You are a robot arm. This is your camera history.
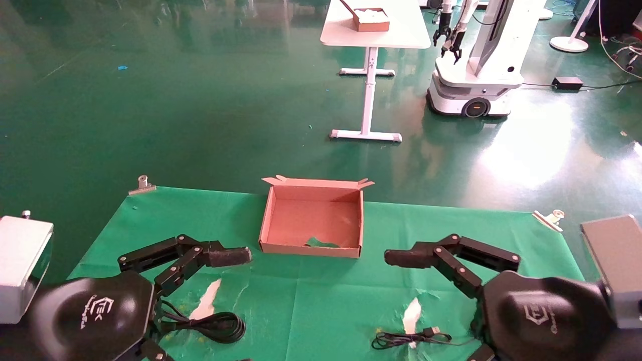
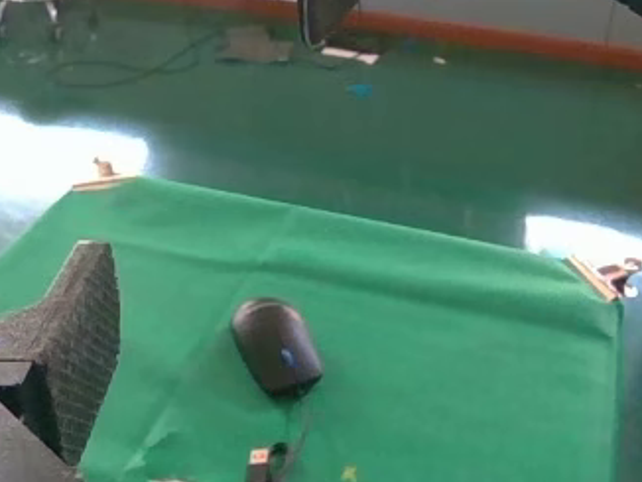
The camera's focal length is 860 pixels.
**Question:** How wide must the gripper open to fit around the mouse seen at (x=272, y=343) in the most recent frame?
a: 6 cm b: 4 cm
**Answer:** a: 6 cm

